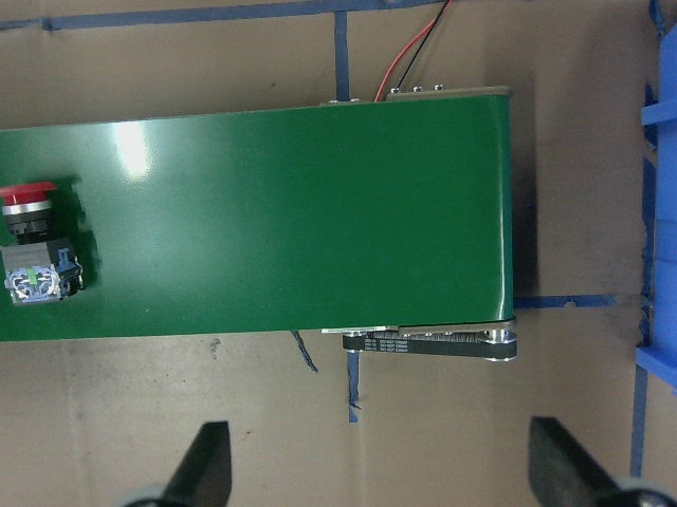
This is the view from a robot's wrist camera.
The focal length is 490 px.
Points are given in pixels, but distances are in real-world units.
range point (148,200) to point (441,270): 20.6 centimeters
point (527,149) camera depth: 38.6 centimeters
estimated 3D distance, point (39,396) to point (91,101): 26.2 centimeters
depth at point (148,200): 33.9 centimeters
